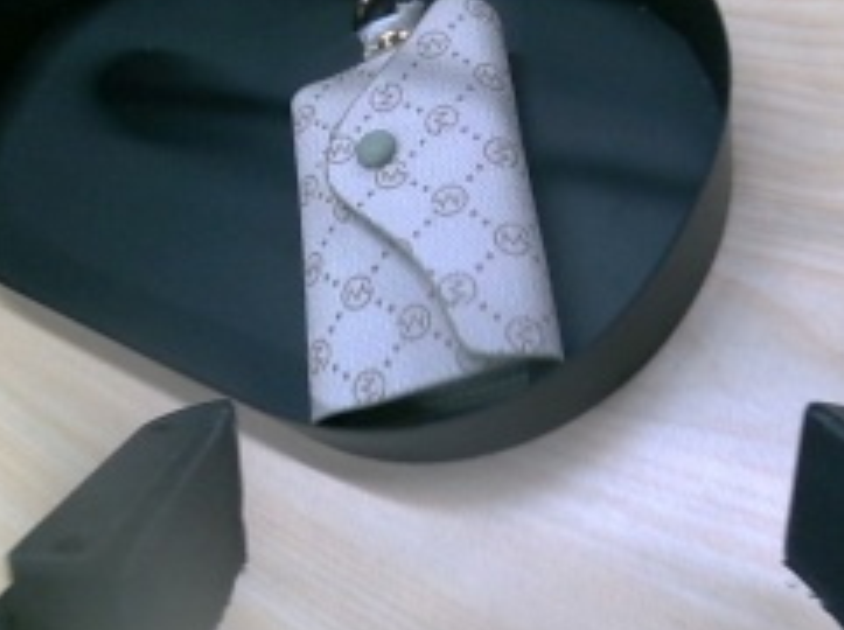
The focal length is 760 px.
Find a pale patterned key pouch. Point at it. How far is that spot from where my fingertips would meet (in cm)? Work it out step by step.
Where the fingertips would meet: at (507, 442), depth ≈ 11.2 cm
Pale patterned key pouch: at (429, 302), depth ≈ 17.5 cm
Forward = object depth - fingertip depth = 17.5 - 11.2 = 6.3 cm
Right of the fingertips ≈ -1.3 cm
Down from the fingertips ≈ -2.8 cm
Distance = sqrt(forward^2 + right^2 + down^2) = sqrt(6.3^2 + (-1.3)^2 + (-2.8)^2) = 7.0 cm
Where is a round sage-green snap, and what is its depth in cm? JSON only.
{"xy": [379, 145], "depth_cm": 18.7}
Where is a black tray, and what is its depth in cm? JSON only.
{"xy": [96, 169], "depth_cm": 27.0}
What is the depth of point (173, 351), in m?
0.227
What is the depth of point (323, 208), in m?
0.195
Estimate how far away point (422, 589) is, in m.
0.178
